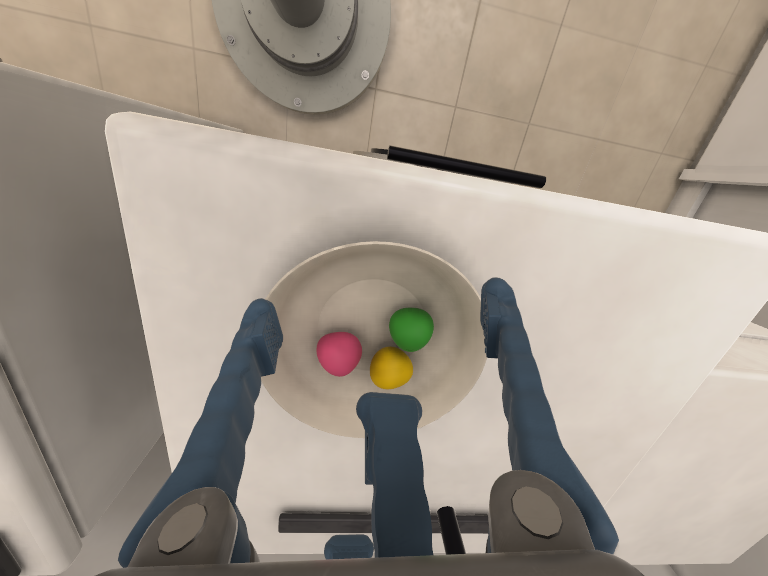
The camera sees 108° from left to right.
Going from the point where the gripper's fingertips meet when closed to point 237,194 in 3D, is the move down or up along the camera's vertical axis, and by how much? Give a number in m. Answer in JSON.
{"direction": "up", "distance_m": 0.104}

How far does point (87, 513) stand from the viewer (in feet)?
1.734

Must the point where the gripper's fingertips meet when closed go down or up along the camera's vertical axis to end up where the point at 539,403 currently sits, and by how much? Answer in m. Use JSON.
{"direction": "down", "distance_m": 0.021}

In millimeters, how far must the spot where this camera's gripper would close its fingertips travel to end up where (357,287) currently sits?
138

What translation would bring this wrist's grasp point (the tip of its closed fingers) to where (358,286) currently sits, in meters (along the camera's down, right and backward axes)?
(-0.016, -0.025, -0.134)

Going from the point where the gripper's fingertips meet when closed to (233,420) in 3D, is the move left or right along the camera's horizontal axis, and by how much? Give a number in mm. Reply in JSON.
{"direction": "left", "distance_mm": 49}

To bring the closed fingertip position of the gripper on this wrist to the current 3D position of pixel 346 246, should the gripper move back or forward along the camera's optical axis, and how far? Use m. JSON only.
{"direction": "forward", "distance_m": 0.060}

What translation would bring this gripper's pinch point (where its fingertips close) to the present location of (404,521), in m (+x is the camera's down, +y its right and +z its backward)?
(0.075, 0.011, 0.070)

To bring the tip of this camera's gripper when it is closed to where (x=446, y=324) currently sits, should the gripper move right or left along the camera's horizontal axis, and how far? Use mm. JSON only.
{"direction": "right", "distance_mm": 77}

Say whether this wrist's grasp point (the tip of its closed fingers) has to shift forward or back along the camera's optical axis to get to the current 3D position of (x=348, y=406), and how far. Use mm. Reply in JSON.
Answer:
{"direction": "forward", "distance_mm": 173}

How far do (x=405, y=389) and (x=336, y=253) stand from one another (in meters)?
0.208

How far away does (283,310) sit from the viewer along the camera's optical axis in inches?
11.46

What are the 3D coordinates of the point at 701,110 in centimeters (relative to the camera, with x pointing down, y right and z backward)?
(-70.0, 125.2, -110.2)

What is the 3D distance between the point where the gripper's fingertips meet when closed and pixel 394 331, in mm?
125

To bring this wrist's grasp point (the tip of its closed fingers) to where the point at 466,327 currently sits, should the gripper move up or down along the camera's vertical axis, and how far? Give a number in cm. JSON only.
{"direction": "down", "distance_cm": 3.0}

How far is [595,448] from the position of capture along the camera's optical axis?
0.472 meters

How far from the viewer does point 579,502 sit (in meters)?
0.061

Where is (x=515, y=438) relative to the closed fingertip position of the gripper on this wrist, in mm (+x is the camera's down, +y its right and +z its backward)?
(30, 42, 94)

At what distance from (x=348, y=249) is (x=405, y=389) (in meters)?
0.209

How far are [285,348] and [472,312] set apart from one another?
0.208 meters
